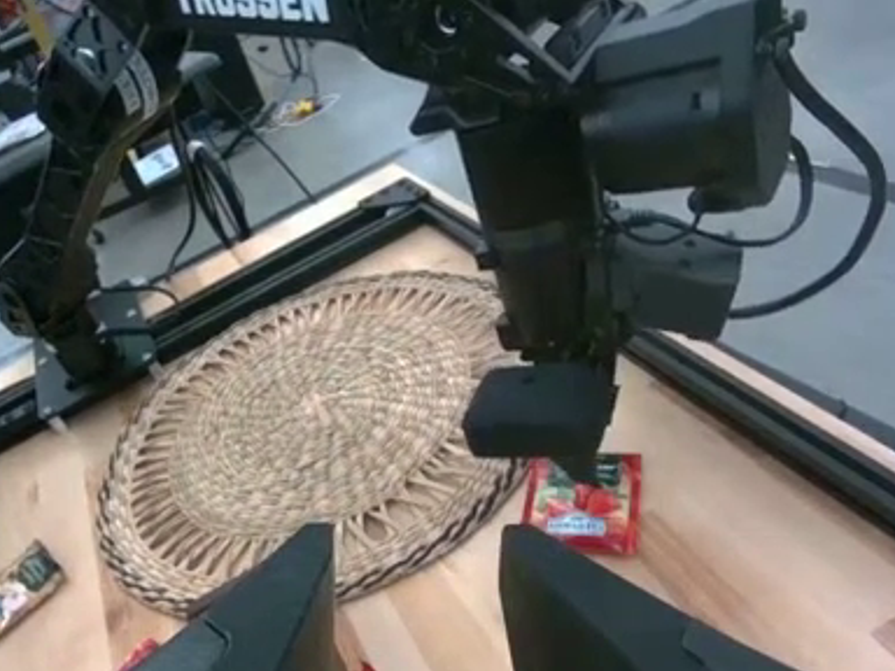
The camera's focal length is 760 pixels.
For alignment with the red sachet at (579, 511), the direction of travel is right.
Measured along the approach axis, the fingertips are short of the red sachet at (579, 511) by 29.2 cm.
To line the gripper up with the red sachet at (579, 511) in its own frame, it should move 12.2 cm right and 14.5 cm down.
